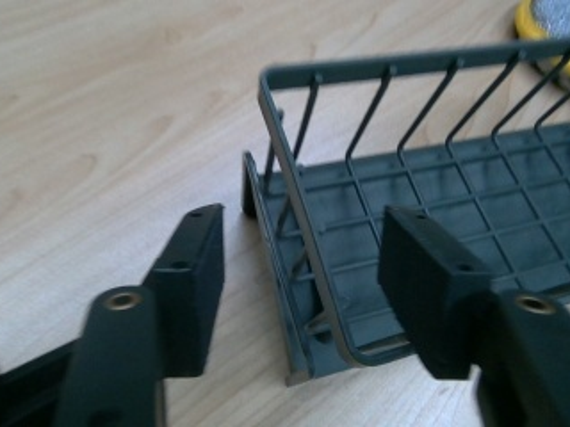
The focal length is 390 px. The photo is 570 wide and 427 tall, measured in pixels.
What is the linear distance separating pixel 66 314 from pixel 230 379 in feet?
0.274

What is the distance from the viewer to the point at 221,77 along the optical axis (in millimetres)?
252

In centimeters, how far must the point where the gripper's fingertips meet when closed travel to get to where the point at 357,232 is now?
7.3

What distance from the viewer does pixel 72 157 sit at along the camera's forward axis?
212 mm

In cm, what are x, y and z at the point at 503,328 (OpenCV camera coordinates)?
(3.6, 1.9, 6.6)

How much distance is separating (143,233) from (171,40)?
0.143 meters

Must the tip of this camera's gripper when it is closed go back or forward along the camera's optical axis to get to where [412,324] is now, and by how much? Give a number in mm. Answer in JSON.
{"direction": "back", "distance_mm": 27}

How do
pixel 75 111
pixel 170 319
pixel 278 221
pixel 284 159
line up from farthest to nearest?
pixel 75 111, pixel 278 221, pixel 284 159, pixel 170 319

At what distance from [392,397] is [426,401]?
0.017 meters

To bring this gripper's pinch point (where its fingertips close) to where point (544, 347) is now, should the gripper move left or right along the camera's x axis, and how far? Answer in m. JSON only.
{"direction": "right", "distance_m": 0.035}

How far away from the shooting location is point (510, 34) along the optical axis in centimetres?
31.6

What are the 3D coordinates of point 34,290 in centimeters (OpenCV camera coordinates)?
(-12.0, 3.7, 17.9)

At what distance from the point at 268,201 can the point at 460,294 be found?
111 millimetres

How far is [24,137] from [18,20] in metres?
0.098

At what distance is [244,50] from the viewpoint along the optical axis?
0.265m

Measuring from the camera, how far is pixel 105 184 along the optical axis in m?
0.208

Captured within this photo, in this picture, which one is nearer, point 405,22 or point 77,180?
point 77,180

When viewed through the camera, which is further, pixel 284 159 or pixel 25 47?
pixel 25 47

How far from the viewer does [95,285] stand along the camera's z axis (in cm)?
18.5

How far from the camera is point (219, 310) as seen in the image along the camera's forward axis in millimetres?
190

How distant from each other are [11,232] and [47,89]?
3.71 inches

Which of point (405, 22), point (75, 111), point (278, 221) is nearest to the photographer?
point (278, 221)

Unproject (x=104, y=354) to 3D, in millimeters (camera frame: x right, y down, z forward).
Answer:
(-27, 21, 55)

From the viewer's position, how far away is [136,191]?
209 millimetres

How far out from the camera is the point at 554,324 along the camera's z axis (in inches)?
2.51

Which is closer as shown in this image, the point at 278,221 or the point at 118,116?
the point at 278,221

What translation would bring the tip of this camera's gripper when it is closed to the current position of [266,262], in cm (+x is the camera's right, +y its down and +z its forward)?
(-1.4, 1.8, 9.1)
